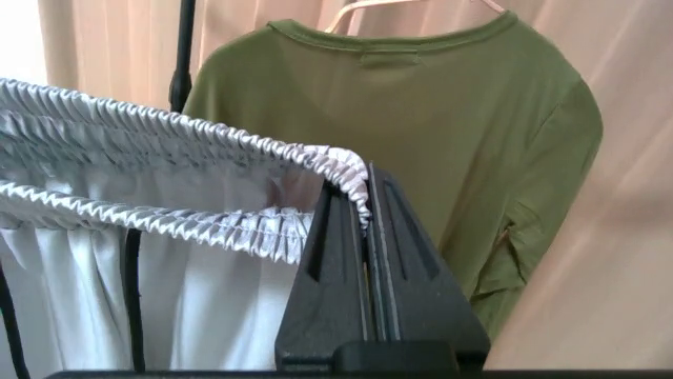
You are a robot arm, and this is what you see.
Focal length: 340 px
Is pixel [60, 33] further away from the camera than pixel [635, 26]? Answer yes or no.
Yes
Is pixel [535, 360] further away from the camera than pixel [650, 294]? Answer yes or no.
Yes
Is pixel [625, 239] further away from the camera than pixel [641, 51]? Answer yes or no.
Yes
